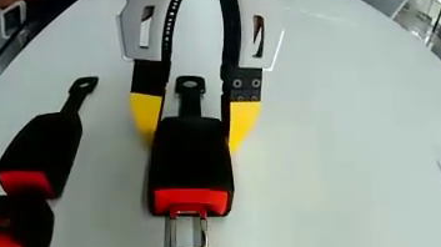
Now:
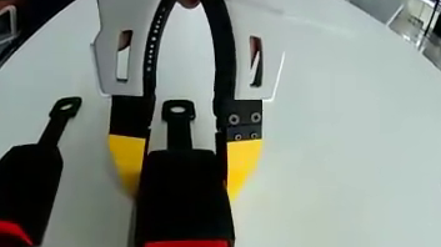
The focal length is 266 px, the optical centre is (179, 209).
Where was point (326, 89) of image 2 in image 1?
[327, 72]
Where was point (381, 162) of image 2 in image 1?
[379, 137]
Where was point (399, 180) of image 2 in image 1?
[396, 154]
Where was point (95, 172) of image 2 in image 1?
[112, 137]
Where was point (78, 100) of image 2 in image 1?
[94, 79]
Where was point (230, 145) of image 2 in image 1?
[233, 105]
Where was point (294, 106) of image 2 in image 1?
[295, 85]
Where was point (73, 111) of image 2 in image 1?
[90, 88]
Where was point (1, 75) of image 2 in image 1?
[20, 60]
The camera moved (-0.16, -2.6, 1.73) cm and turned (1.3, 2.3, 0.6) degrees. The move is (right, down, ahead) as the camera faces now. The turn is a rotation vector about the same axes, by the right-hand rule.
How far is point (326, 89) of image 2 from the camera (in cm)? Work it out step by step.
Same point in image 1: (327, 72)
Lens distortion: too large to triangulate
Estimated depth ≈ 26.8 cm
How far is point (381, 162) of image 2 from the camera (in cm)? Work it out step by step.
Same point in image 1: (379, 137)
Lens distortion: too large to triangulate
Estimated depth ≈ 20.5 cm
